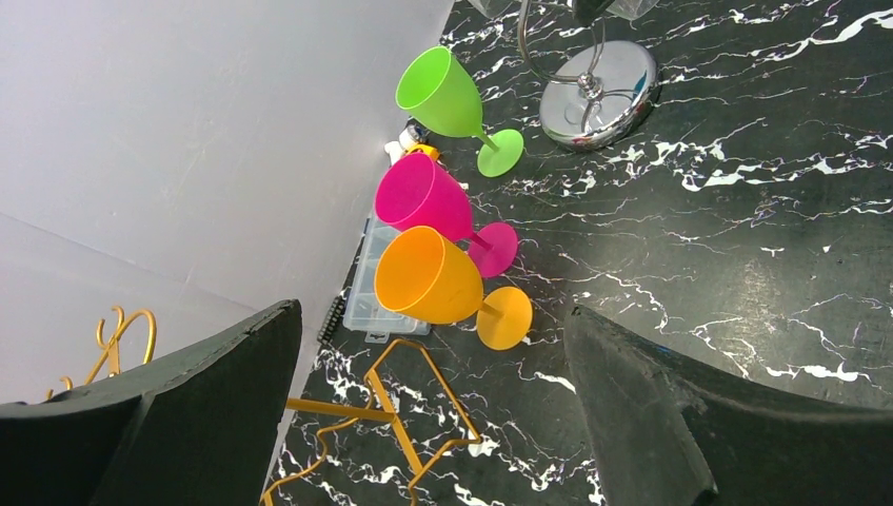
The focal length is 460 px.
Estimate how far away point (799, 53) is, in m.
0.42
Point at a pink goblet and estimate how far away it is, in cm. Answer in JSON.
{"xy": [414, 178], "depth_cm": 49.4}
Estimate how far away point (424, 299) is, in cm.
39.1
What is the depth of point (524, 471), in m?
0.45
